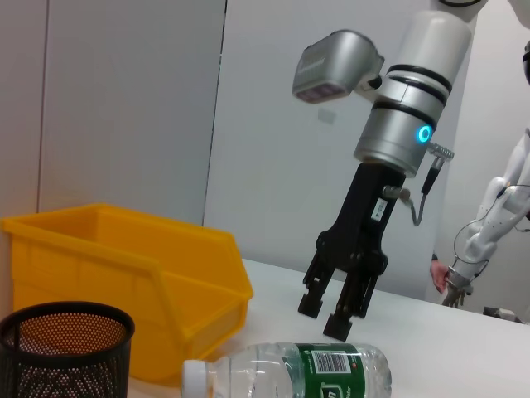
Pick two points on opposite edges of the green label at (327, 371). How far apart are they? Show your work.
Real size: about 5.1 cm
Edge pixels: (304, 371), (363, 371)
Size in the image = 363 - 304 = 59 px
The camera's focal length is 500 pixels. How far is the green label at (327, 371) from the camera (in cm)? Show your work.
Distance from the camera = focal length * real size / size in the image = 500 * 5.1 / 59 = 43.2 cm
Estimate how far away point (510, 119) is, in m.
2.526
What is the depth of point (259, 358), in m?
0.427
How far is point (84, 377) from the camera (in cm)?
29.3
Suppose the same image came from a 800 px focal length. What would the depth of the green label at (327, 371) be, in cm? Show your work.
Distance from the camera = focal length * real size / size in the image = 800 * 5.1 / 59 = 69.2 cm
